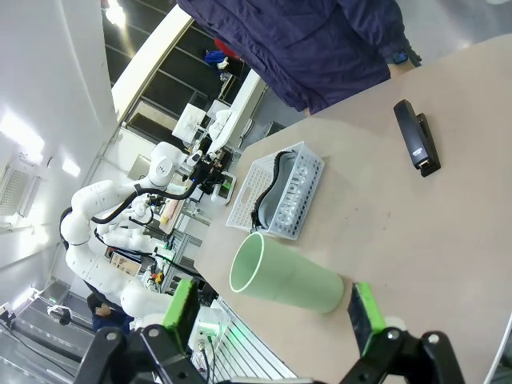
Find the true width of the cup at 288,280.
A. 1.6 inches
B. 2.9 inches
C. 5.2 inches
B
How long is the cup at 288,280 at its longest point?
A. 6.8 inches
B. 4.5 inches
C. 10.3 inches
D. 15.7 inches
A
For the basket at 292,188 and the stapler at 416,138, whose distance to the camera is larger?
A. the stapler
B. the basket
B
